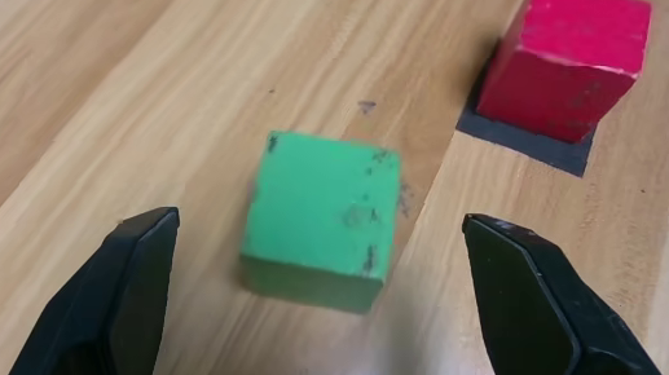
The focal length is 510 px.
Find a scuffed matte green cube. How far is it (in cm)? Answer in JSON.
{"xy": [321, 215], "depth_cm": 13.9}
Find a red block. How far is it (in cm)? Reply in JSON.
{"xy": [571, 53], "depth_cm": 16.2}
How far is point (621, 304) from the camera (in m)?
0.17
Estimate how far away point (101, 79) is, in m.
0.21
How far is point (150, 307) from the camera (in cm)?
9.6
